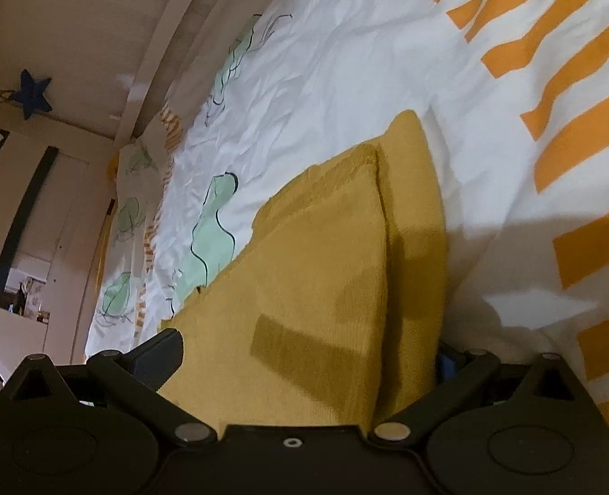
[request] how far the spot at (242, 127) from the garment at (318, 284)
In centimeters, please. No need to be exact.
[reply] The spot at (242, 127) and the garment at (318, 284) sit about 30 centimetres from each other.
[request] Need depth of the spot at (473, 330) from the camera. In centimeters, please. No need to be exact.
[reply] The spot at (473, 330) has a depth from the camera of 10 centimetres.
[request] Give me the direct distance from the spot at (314, 65) to the spot at (448, 263). In centimeters, please. No need to be exact.
[reply] The direct distance between the spot at (314, 65) and the spot at (448, 263) works out to 22 centimetres.
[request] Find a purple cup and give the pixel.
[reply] I can't see the purple cup here.
[request] Which is nearer in depth, the spot at (338, 22) or the blue star?
[reply] Between the blue star and the spot at (338, 22), the nearer to the camera turns out to be the spot at (338, 22).
